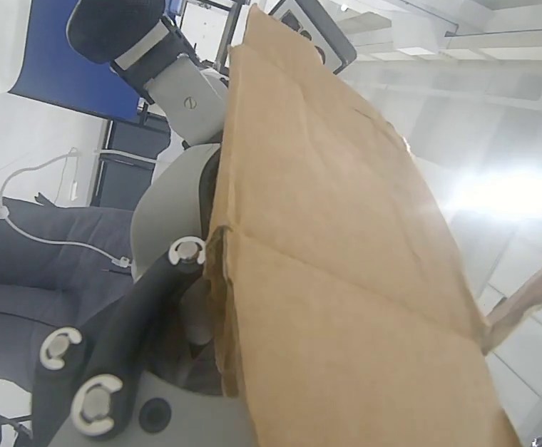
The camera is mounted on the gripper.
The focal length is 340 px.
The 3D distance between point 300,14 and point 376,73 comes to 24.1 ft.
The distance between the lens and point 386,37 is 20.0 ft.
The range from the camera to point 423,85 is 19.1 ft.
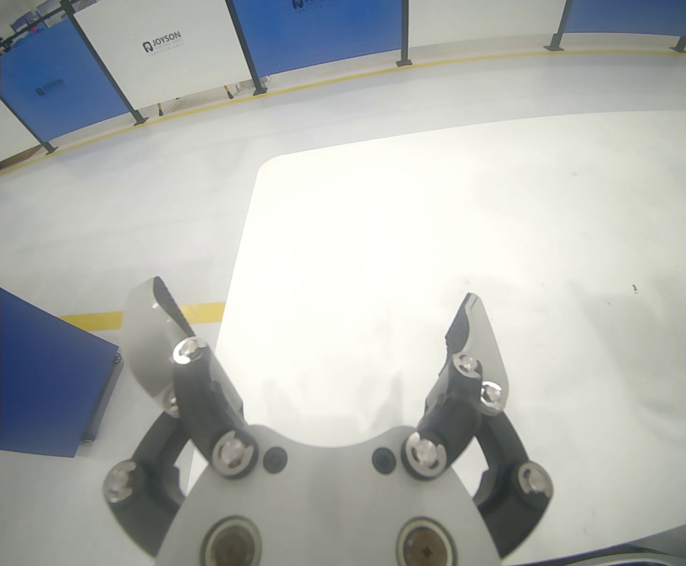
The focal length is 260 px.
The 3D distance between point 461,399 and point 378,39 comes to 10.7 ft.
The distance between the lens and point 378,39 is 7.6 ft.
The range from the camera to point 304,395 is 0.8 ft.
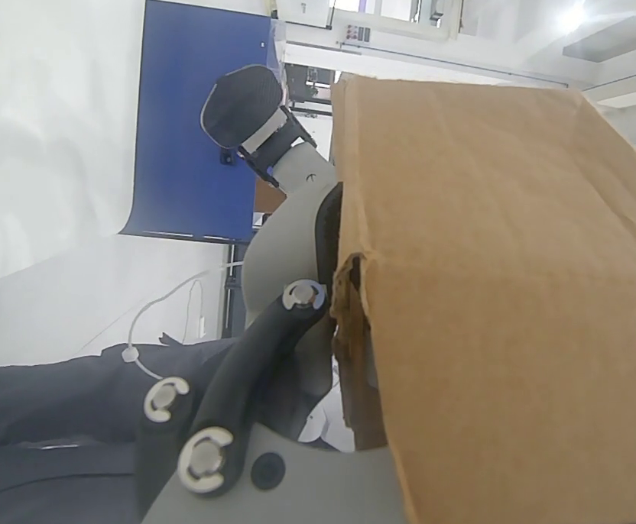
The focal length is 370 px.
The 3D distance between point 553,22 and point 616,330 comes to 21.3 ft.
The distance between the lens and point 616,330 is 0.2 ft.
The range from the camera to point 553,22 is 14.8 ft.
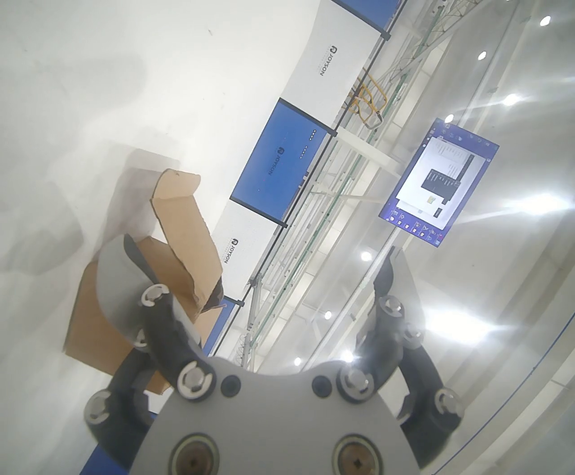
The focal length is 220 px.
The 3D distance between point 225,155 and point 307,96 comes to 10.4 ft.
The distance between the lens and point 278,229 is 10.3 ft.
The range from the camera to point 307,96 is 9.5 ft.
